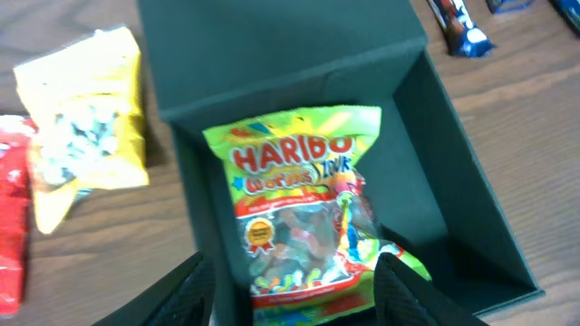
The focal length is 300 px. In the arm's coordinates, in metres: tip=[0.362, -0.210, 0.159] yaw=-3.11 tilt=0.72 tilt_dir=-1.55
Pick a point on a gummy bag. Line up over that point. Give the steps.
Gummy bag: pixel (299, 217)
Spot straight below the gripper: (288, 252)
Error right in the image ~ 0.008 m
Error up in the image ~ 0.027 m
Image right, in the arm's axes = (cos(yaw), sin(yaw)) = (cos(-3.11), sin(-3.11)) = (-1.000, -0.032)
Image up, in the arm's axes = (-sin(yaw), cos(yaw)) = (0.032, -1.000)
Move = error right * image right + error up * image up = 0.008 * (-1.000, -0.032) + 0.027 * (0.032, -1.000) = (-0.007, -0.027) m
Target = tip + move = (0.362, -0.210) + (-0.007, -0.027) = (0.355, -0.237) m
Length of the move = sqrt((-0.007)**2 + (-0.027)**2) = 0.028 m
Lined up before moving (within 0.02 m)? 0.028 >= 0.02, so no
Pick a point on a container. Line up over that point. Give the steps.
Container: pixel (454, 181)
Spot straight below the gripper: (288, 252)
Error right in the image ~ 0.127 m
Error up in the image ~ 0.054 m
Image right, in the arm's axes = (cos(yaw), sin(yaw)) = (cos(-3.11), sin(-3.11)) = (-1.000, -0.032)
Image up, in the arm's axes = (-sin(yaw), cos(yaw)) = (0.032, -1.000)
Move = error right * image right + error up * image up = 0.127 * (-1.000, -0.032) + 0.054 * (0.032, -1.000) = (-0.125, -0.058) m
Target = tip + move = (0.362, -0.210) + (-0.125, -0.058) = (0.237, -0.268) m
Length of the move = sqrt((-0.125)**2 + (-0.058)**2) = 0.138 m
Lined up before moving (within 0.02 m)? 0.138 >= 0.02, so no
